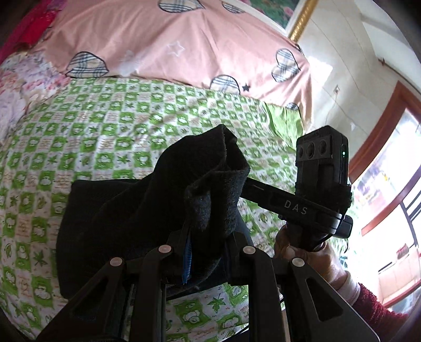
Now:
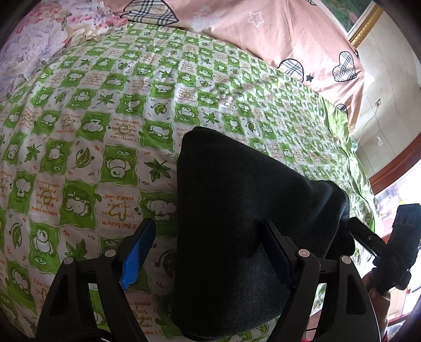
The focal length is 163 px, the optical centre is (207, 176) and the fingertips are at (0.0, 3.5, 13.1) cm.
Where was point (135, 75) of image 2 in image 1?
[71, 135]
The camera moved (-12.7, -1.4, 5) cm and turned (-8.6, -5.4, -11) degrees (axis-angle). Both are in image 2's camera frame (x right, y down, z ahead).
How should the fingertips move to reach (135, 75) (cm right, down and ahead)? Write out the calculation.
Same point in image 1: (71, 135)
Lens distortion: too large to triangulate
Depth ≈ 20.8 cm
Right of the camera ≈ -11.7 cm
Down from the camera ≈ -16.5 cm
Offset = (right, down, depth) - fingertips = (-11.7, -16.5, 20.8) - (0.0, 3.5, 13.1) = (-11.7, -20.0, 7.7) cm
Between the fingers? no
